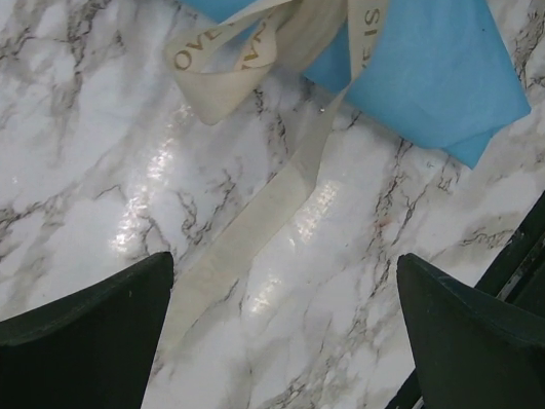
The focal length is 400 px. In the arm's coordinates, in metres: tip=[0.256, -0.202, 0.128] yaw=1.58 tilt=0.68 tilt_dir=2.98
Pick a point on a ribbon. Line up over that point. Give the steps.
Ribbon: at (301, 15)
Where the gripper would land: (266, 204)
Gap right in the image ≈ 0.014 m
Gap up in the image ≈ 0.098 m
Image right, in the arm's axes = (cos(yaw), sin(yaw)) = (cos(1.58), sin(1.58)) = (-0.009, 1.000)
Image up, in the arm's axes = (-sin(yaw), cos(yaw)) = (-1.000, -0.009)
Move = gap right · image right + gap up · image up = 0.014 · (-0.009, 1.000) + 0.098 · (-1.000, -0.009) = (-0.098, 0.013) m
Goal = tip + move = (0.256, -0.202) + (-0.098, 0.013) = (0.158, -0.189) m
Length of the move = √((-0.098)² + 0.013²) = 0.099 m
Lined up already (within 0.02 m)? 0.099 ≥ 0.02, so no
